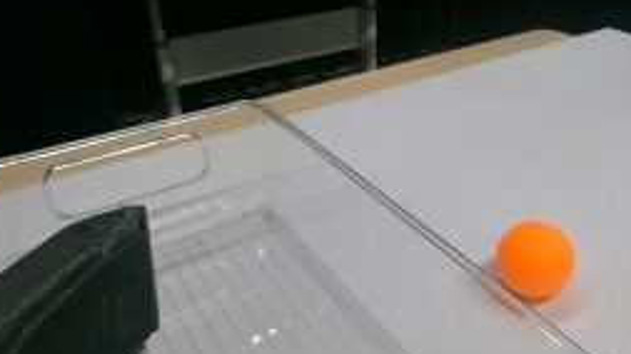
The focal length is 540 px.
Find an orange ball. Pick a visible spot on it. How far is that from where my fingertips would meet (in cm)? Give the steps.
Where the fingertips would meet: pixel (420, 220), depth ≈ 11.2 cm
Orange ball: pixel (534, 263), depth ≈ 26.8 cm
Ahead = object depth - fingertip depth = 26.8 - 11.2 = 15.6 cm
Right of the fingertips ≈ 7.2 cm
Down from the fingertips ≈ 3.1 cm
Distance = √(ahead² + right² + down²) = √(15.6² + 7.2² + 3.1²) = 17.5 cm
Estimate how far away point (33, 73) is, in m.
1.25
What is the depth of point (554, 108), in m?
0.49
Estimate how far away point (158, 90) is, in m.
1.69
